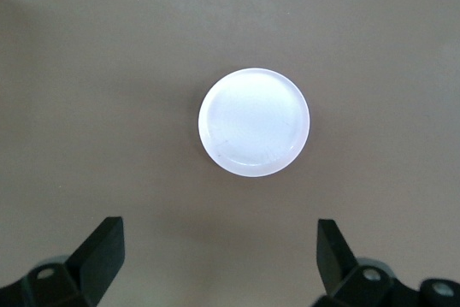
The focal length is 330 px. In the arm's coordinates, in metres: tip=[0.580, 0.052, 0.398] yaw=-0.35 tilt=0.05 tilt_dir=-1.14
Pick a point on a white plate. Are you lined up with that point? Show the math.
White plate: at (254, 118)
Where the gripper would land: (228, 105)
Gap right in the picture ≈ 0.045 m
Gap up in the picture ≈ -0.023 m
Picture right, in the arm's axes = (cos(yaw), sin(yaw)) = (cos(-0.35), sin(-0.35)) = (0.939, -0.343)
Picture up, in the arm's axes = (-sin(yaw), cos(yaw)) = (0.343, 0.939)
Move = gap right × picture right + gap up × picture up = 0.045 × (0.939, -0.343) + (-0.023) × (0.343, 0.939) = (0.034, -0.037) m
Goal = tip + move = (0.580, 0.052) + (0.034, -0.037) = (0.614, 0.015) m
Distance to move = √(0.034² + (-0.037)²) = 0.050 m
Lined up (within 0.02 m)? 0.050 ≥ 0.02, so no
